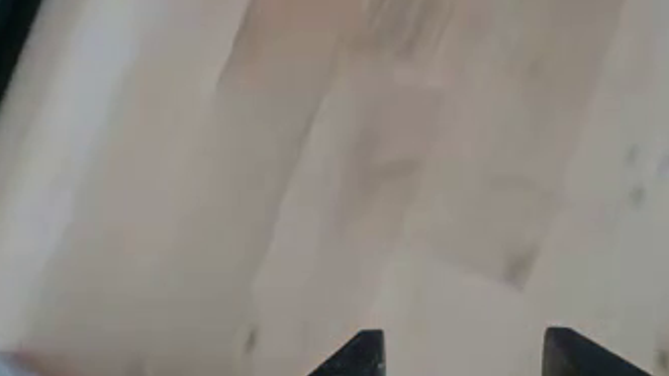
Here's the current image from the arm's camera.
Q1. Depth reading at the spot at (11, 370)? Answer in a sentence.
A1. It's 0.264 metres away.

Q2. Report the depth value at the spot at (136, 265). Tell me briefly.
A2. Approximately 0.267 metres.

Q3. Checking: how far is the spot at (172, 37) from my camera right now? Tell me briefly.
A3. Estimated at 0.287 metres.

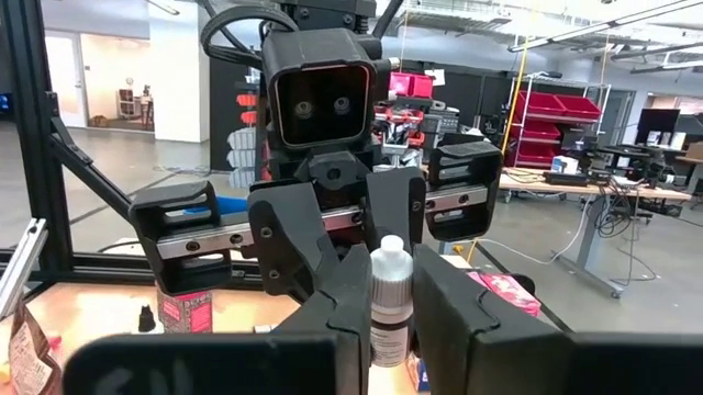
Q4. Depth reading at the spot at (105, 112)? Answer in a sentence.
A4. It's 4.994 metres away.

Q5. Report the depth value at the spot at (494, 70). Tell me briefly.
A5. Approximately 4.890 metres.

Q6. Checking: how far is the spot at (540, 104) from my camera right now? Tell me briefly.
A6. Estimated at 4.605 metres.

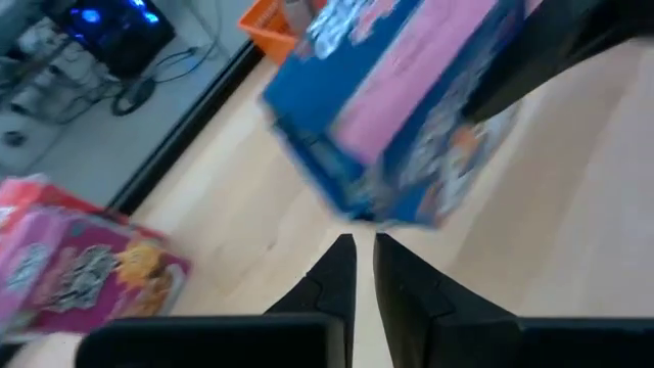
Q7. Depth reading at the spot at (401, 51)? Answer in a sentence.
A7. It's 0.087 metres away.

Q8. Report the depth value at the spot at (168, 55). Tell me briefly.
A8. Approximately 2.081 metres.

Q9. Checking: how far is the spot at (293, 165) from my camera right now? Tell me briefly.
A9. Estimated at 0.316 metres.

